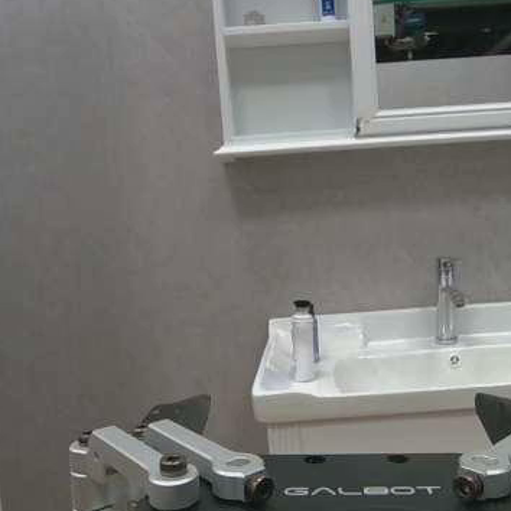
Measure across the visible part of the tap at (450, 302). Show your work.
Physical size ≈ 19.0 cm
Edges: (449, 344), (452, 259)
Size in the image = sqrt((452 - 449)^2 + (344 - 259)^2) = 85 px
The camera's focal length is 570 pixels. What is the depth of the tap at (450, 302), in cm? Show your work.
Depth = focal length * physical size / size in the image = 570 * 19.0 / 85 = 127.4 cm
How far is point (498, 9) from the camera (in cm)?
117.6
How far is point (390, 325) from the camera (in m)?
1.297
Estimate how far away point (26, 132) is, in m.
1.270
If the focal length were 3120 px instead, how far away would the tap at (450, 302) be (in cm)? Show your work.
Depth = focal length * physical size / size in the image = 3120 * 19.0 / 85 = 697.4 cm
